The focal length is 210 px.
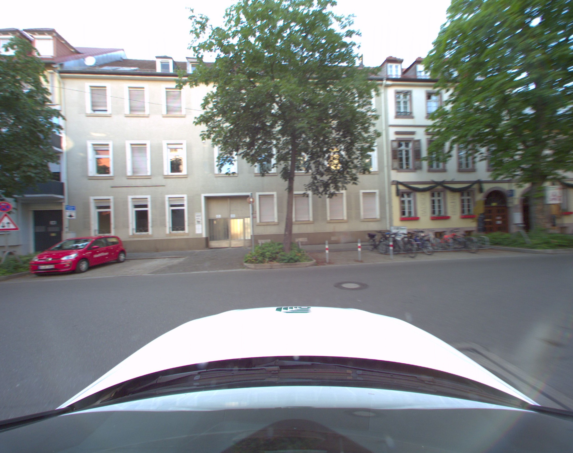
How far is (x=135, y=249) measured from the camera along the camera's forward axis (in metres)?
14.4

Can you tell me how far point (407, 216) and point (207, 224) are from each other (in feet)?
48.4

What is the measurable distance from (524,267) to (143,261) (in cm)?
1622

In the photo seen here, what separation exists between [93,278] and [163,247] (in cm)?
679

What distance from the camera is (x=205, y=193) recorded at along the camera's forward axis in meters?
14.8

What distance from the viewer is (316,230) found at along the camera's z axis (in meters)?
15.5

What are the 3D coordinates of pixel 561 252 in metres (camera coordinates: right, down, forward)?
(12.22, 1.21, 9.66)

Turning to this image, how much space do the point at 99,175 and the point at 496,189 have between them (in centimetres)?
2908

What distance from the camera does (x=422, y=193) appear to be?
16.2 m

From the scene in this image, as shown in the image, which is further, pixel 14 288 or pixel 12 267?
pixel 12 267

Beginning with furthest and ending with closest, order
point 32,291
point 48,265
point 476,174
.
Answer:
point 476,174 → point 48,265 → point 32,291

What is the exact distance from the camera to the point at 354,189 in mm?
15741

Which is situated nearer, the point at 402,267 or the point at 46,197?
the point at 402,267

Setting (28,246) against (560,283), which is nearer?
(560,283)

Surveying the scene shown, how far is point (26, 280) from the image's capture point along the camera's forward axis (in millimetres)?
7939

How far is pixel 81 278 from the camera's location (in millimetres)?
7987

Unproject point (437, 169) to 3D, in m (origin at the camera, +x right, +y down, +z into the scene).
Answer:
(11.14, -4.19, 16.28)

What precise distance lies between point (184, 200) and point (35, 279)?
7.97m

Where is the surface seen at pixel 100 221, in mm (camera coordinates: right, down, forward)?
(-14466, -314, 16365)

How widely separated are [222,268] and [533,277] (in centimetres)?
967

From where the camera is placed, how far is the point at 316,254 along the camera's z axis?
1183 centimetres

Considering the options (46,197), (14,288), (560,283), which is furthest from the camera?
(46,197)

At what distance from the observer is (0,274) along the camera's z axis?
26.5 feet
